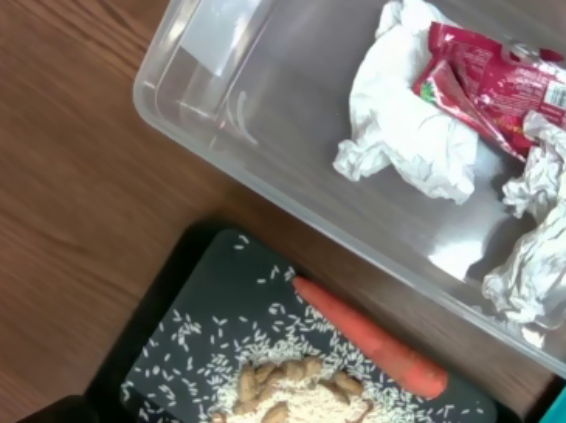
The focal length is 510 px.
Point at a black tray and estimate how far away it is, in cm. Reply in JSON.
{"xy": [222, 281], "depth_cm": 37.3}
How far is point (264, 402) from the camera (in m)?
0.374
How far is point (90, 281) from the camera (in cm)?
38.3
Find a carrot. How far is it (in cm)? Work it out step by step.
Pixel: (419, 375)
Edge pixels: (299, 295), (442, 391)
Span in the image = √((442 − 299)² + (391 − 295)²) = 172 px
Real span ≈ 11.9 cm
Distance from the camera = focal length × real span ÷ span in the image = 510 × 11.9 ÷ 172 = 35.3 cm
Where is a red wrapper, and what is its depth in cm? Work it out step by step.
Pixel: (487, 84)
Edge pixels: (499, 145), (530, 55)
Span in the image = √((530 − 499)² + (145 − 55)²) = 95 px
Real span ≈ 6.1 cm
Distance from the camera = focal length × real span ÷ span in the image = 510 × 6.1 ÷ 95 = 32.7 cm
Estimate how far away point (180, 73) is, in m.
0.291
